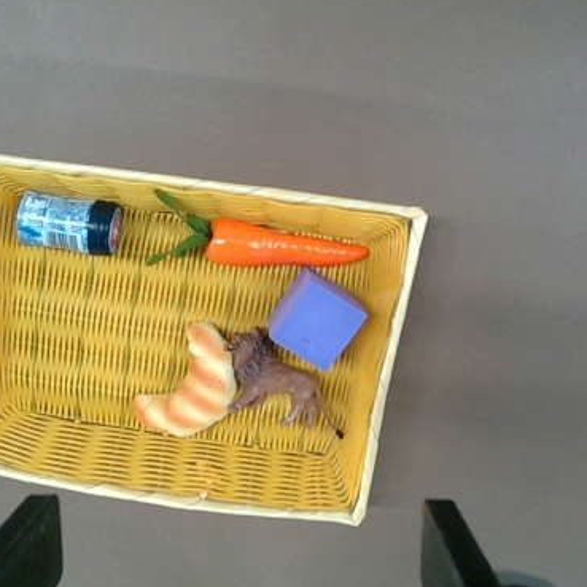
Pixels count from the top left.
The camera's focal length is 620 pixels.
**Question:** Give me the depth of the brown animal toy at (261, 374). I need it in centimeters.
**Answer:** 57.1 cm from the camera.

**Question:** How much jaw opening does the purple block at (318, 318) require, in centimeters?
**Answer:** About 6.9 cm, judging by the image.

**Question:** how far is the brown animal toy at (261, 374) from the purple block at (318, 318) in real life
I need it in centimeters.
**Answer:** 8.4 cm or so.

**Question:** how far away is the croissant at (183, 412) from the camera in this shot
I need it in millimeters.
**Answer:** The depth is 573 mm.

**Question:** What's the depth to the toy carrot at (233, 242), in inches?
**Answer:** About 21.0 in.

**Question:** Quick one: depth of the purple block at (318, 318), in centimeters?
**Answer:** Approximately 53.0 cm.

